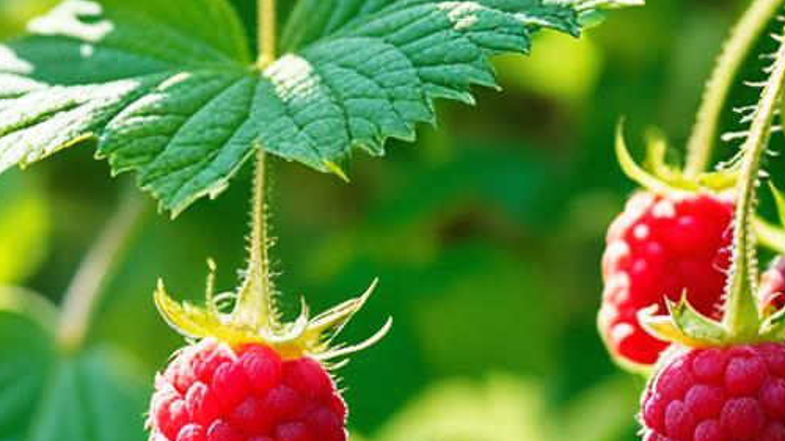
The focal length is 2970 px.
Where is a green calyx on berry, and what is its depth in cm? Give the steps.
Pixel: (267, 327)
Opposite edges: (157, 308), (380, 338)
Size in pixels = √((380 − 157)² + (338 − 308)²) = 225 px
Physical size ≈ 2.2 cm
Depth = focal length × physical size ÷ size in pixels = 2970 × 2.2 ÷ 225 = 29.0 cm
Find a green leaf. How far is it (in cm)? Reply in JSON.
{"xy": [206, 76], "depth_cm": 29.0}
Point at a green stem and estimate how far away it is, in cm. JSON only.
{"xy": [267, 49], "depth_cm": 30.0}
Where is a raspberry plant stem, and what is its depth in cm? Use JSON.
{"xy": [757, 153], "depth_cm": 27.2}
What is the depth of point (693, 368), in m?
0.276
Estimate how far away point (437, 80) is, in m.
0.275
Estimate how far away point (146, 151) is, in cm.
27.5
